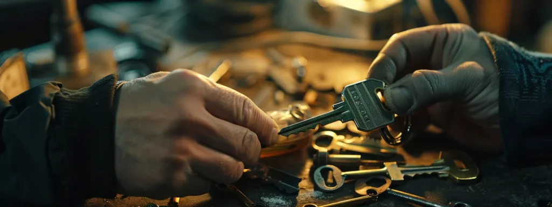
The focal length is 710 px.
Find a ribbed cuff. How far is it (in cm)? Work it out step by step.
Location: (88, 139)
Endpoints: (87, 198), (89, 87)
Span in pixels = sqrt((89 - 87)^2 + (198 - 87)^2) = 111 px
Physical span: about 8.3 cm
Distance from the camera = focal length * physical span / span in pixels = 710 * 8.3 / 111 = 53.1 cm
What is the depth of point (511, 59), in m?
0.62
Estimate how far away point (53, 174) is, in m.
0.52
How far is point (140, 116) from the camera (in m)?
0.54
